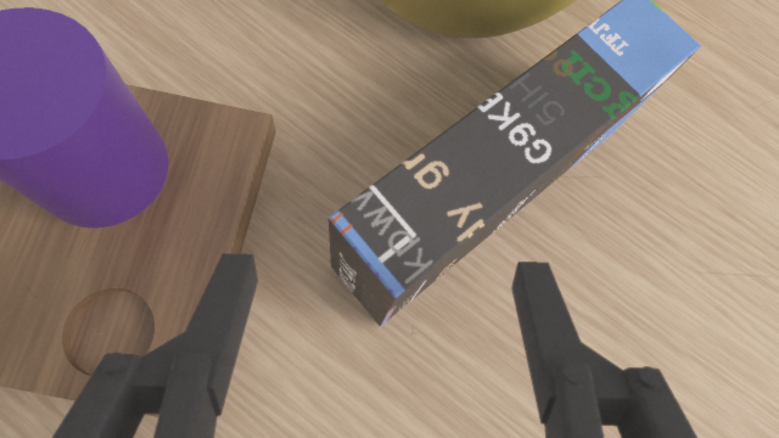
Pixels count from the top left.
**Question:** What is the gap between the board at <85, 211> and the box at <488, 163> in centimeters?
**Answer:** 3.8 centimeters

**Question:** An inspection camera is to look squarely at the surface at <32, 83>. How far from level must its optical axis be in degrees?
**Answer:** 90 deg

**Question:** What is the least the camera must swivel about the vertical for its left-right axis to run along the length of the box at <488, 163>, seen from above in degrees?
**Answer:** 40 deg

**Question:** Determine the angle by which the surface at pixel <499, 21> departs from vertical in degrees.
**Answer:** 17 deg

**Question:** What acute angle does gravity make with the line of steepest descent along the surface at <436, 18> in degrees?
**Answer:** 21 deg

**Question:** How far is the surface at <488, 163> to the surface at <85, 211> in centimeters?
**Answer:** 14.2 centimeters

